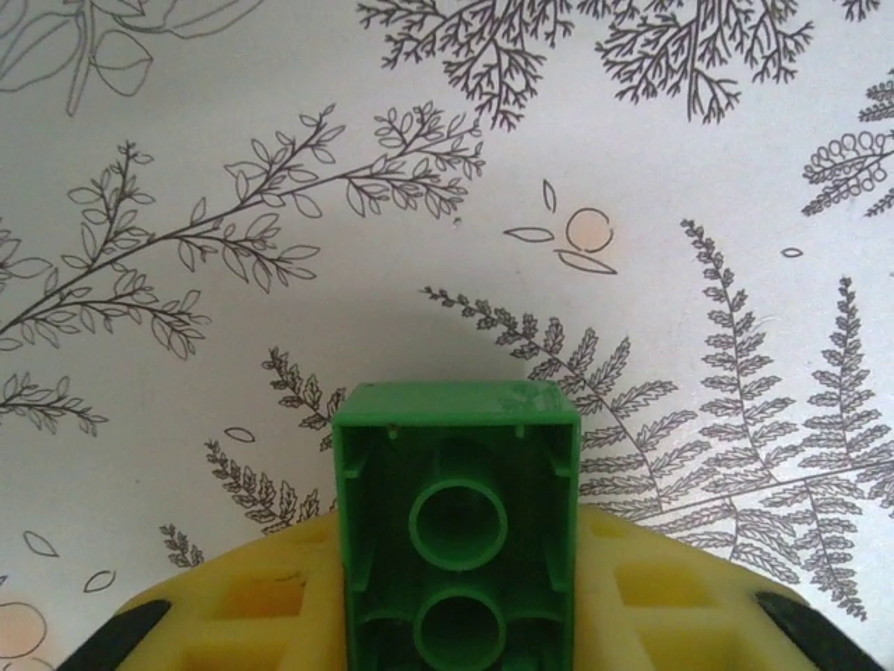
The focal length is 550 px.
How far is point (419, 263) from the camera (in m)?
0.089
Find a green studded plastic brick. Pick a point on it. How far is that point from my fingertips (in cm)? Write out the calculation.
Where the fingertips would meet: pixel (462, 535), depth ≈ 9.4 cm
Green studded plastic brick: pixel (457, 471), depth ≈ 7.3 cm
Forward = object depth − fingertip depth = 7.3 − 9.4 = -2.1 cm
Right of the fingertips ≈ -0.1 cm
Down from the fingertips ≈ -1.6 cm
Straight-line distance = √(forward² + right² + down²) = √((-2.1)² + (-0.1)² + (-1.6)²) = 2.6 cm
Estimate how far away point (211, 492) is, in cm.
9.5
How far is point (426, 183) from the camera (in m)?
0.088
